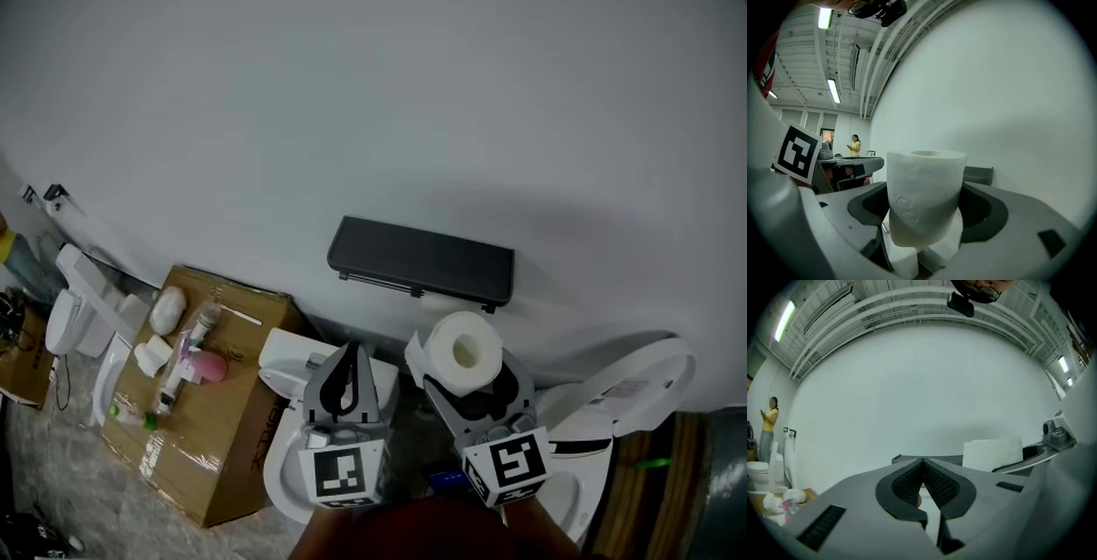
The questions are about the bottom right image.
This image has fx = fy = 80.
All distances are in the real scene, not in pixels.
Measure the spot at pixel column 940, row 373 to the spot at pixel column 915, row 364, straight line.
Best guess: 17.9 cm.
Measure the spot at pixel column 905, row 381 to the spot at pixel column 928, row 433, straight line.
Best guess: 33.8 cm.
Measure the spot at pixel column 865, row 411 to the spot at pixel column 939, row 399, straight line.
Best guess: 46.4 cm.
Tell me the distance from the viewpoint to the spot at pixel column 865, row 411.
The camera is 47.0 cm from the spot at pixel column 865, row 411.
